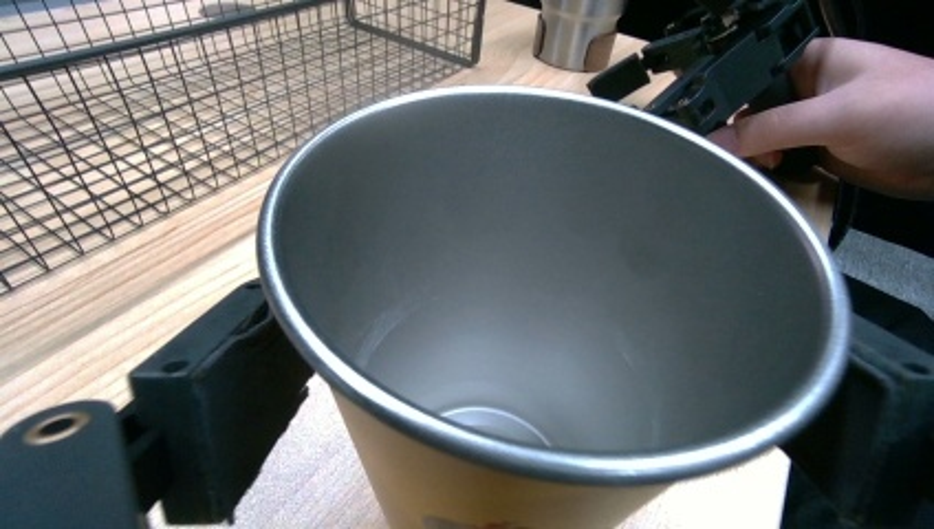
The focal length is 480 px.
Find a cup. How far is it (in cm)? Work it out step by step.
Pixel: (576, 34)
Edges: (537, 24), (613, 38)
Span in pixels = √((613 - 537)² + (38 - 24)²) = 77 px
Physical span ≈ 6.5 cm
Distance from the camera = focal length × physical span / span in pixels = 480 × 6.5 / 77 = 40.5 cm
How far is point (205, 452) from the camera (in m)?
0.064
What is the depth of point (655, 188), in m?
0.093
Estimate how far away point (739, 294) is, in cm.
8.0
